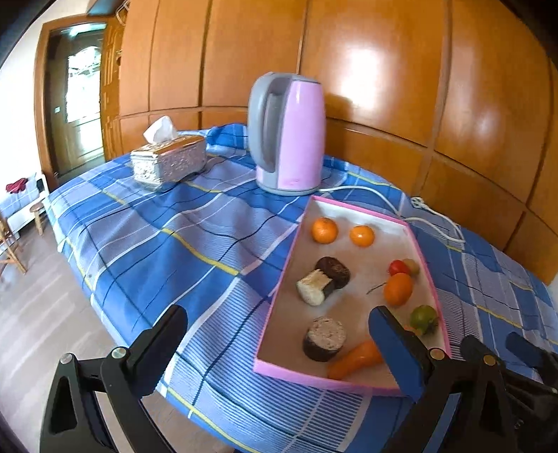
### Which lies at a shorter distance from the camera: the spot at pixel (270, 153) or the pink tray at (345, 383)?
[A] the pink tray at (345, 383)
[B] the spot at pixel (270, 153)
[A] the pink tray at (345, 383)

### What depth does the camera see the spot at pixel (235, 411) at?
[A] 0.18 m
[B] 0.25 m
[C] 0.13 m
[C] 0.13 m

### camera distance: the spot at pixel (294, 92) less than the spot at pixel (113, 310)?
[A] Yes
[B] No
[B] No

### Tell me how far into the scene the spot at pixel (347, 406) sits, measured from the camera.
[A] 0.18 m
[B] 0.13 m
[C] 0.26 m
[B] 0.13 m

### Which is farther out, the spot at pixel (366, 305) or the spot at pixel (261, 161)?
[A] the spot at pixel (261, 161)
[B] the spot at pixel (366, 305)
[A] the spot at pixel (261, 161)

### In the actual world, the spot at pixel (270, 153) is how far from the pink tray at (345, 383)?
[A] 0.19 m
[B] 0.37 m
[C] 0.72 m
[D] 1.39 m
[B] 0.37 m

